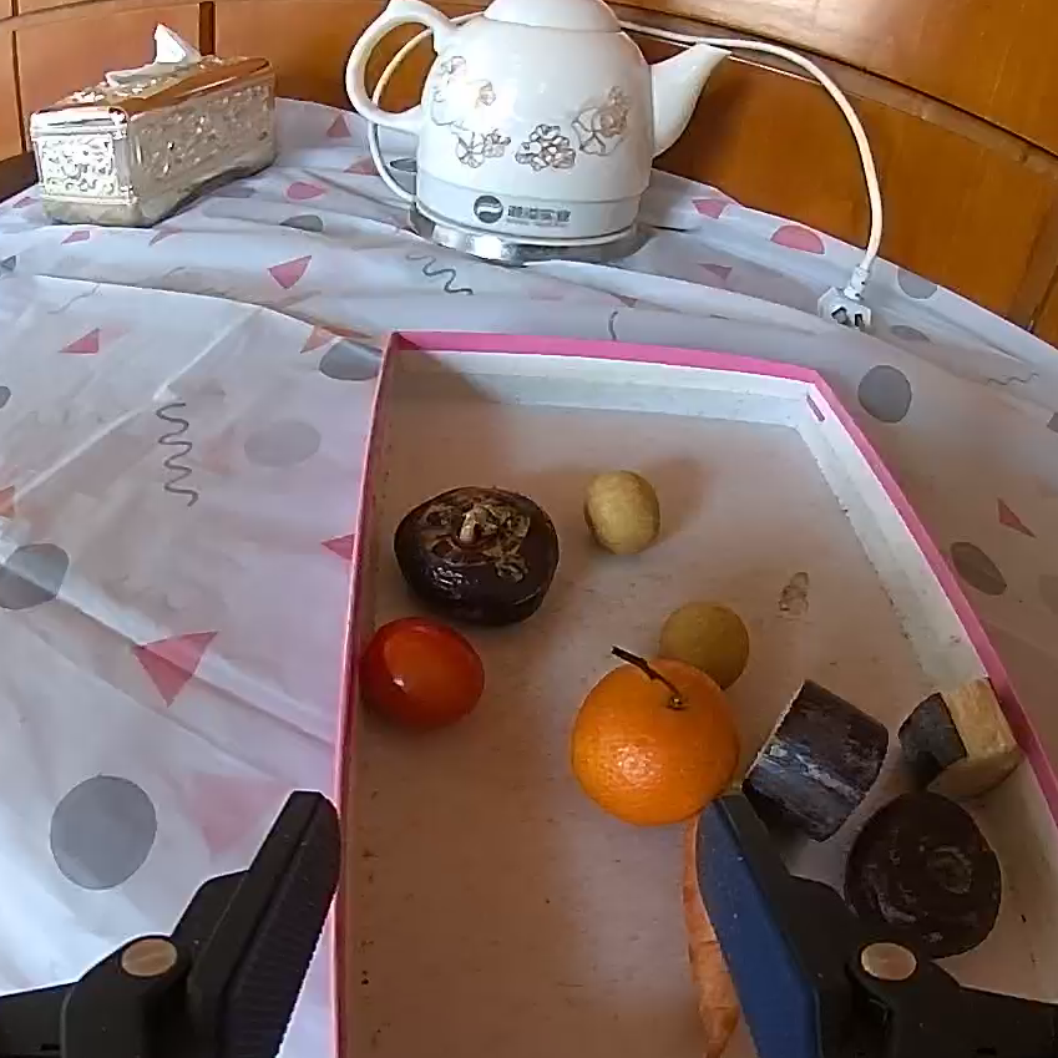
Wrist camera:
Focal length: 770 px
Can you tell whether the tomato at pixel (420, 673) is broader than 0.07 meters?
Answer: No
What would you say the width of the small orange at pixel (656, 729) is (meters)?
Answer: 0.039 meters
Say which is nearer to the lens: the white kettle at pixel (537, 122) or the tomato at pixel (420, 673).
Answer: The tomato
